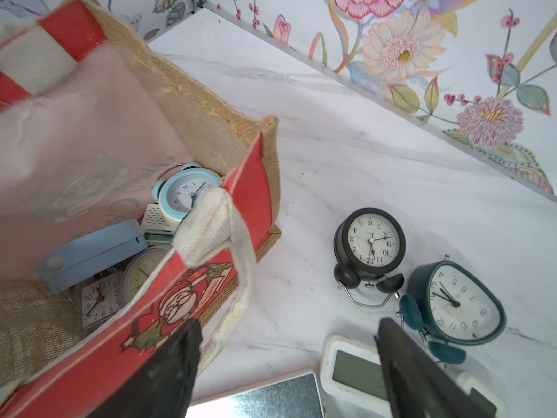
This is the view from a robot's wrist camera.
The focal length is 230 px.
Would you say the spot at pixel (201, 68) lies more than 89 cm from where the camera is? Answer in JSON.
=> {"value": false}
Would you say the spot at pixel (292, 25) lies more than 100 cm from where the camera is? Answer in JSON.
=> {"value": false}
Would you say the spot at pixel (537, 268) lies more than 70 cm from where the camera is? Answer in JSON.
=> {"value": false}
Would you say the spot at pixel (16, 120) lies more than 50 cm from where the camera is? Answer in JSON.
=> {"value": false}
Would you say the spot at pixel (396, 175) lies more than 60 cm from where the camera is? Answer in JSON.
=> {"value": false}
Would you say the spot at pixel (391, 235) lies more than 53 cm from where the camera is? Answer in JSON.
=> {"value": false}
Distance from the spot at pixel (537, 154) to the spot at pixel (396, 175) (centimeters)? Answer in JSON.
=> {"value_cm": 23.0}
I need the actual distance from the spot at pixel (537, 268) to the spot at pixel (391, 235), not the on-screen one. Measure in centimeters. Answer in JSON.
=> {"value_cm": 22.5}
